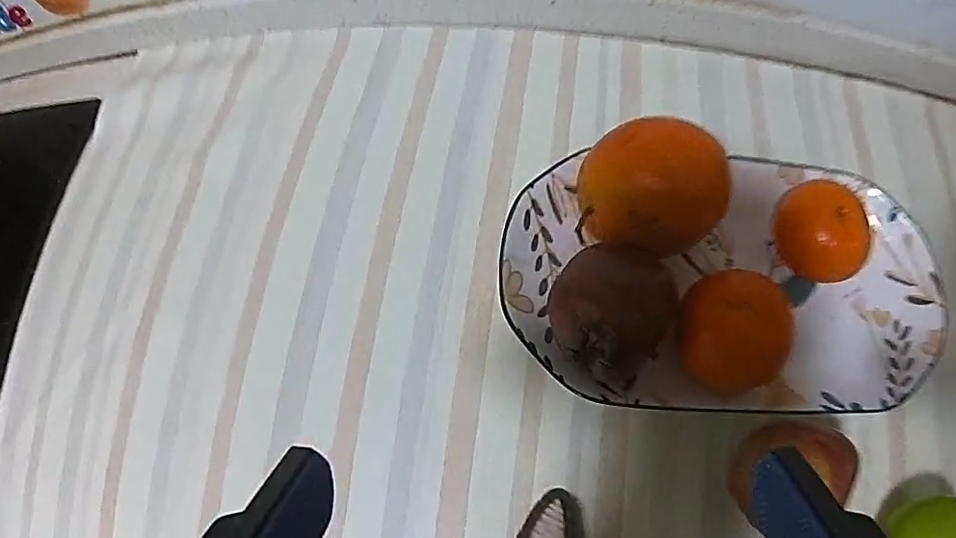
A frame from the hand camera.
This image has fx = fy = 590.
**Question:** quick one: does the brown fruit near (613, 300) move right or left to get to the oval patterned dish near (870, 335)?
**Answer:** right

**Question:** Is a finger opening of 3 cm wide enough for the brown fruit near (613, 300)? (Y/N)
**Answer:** N

